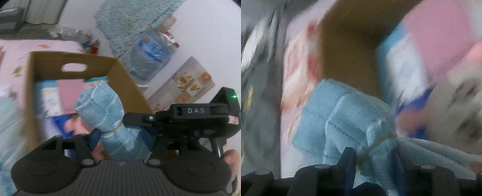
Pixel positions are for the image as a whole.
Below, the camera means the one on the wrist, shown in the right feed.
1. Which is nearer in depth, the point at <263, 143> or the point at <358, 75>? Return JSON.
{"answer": "point at <358, 75>"}
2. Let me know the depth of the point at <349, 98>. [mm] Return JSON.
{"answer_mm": 148}
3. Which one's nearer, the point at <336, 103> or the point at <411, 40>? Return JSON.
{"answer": "point at <336, 103>"}
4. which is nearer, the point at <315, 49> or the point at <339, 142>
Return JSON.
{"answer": "point at <339, 142>"}
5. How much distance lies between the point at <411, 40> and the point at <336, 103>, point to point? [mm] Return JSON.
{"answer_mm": 234}
